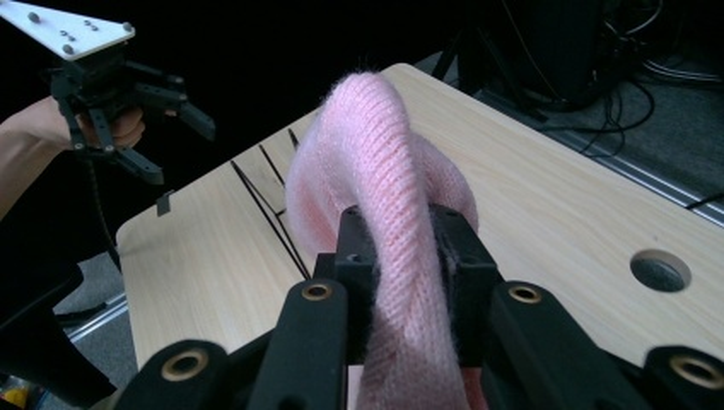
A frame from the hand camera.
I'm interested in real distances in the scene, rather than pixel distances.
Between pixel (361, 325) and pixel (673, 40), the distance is 2.09 meters.
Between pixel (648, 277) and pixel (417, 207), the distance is 0.41 meters.
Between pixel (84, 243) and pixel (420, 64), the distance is 1.48 meters.
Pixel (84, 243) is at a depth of 1.25 meters.
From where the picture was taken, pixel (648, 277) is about 0.37 meters away.
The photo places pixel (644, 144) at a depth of 1.36 meters.
